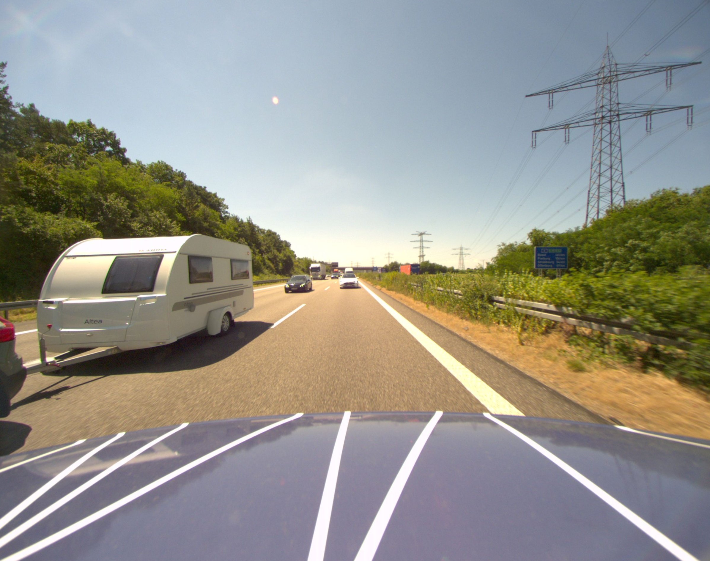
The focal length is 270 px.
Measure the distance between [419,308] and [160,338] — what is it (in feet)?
29.7

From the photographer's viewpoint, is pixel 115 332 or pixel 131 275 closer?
pixel 115 332

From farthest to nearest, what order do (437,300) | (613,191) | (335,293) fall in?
(613,191), (335,293), (437,300)

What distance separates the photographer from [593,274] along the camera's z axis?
31842 mm

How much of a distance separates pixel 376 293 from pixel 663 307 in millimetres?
16866

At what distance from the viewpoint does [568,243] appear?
3515 centimetres

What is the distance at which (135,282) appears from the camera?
17.3ft

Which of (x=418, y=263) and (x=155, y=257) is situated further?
(x=418, y=263)

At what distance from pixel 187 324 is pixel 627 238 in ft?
125

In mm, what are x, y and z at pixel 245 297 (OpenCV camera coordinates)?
(-3435, 540, 8279)

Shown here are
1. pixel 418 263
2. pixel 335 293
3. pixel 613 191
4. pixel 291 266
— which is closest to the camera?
pixel 335 293

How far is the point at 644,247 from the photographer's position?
2631cm

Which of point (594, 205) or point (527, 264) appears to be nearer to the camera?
point (527, 264)

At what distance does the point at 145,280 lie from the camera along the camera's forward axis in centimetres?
509

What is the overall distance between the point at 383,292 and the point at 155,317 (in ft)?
57.9

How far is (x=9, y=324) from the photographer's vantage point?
2833mm

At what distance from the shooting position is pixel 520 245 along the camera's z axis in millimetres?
46165

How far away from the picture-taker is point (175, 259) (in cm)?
517

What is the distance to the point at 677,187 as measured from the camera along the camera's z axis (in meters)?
39.1

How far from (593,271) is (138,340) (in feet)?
135

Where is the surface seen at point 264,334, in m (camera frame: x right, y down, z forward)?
(-2.58, 1.52, 7.58)

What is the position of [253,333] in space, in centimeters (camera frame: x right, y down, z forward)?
(-295, 152, 774)

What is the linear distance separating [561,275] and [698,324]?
41394 millimetres
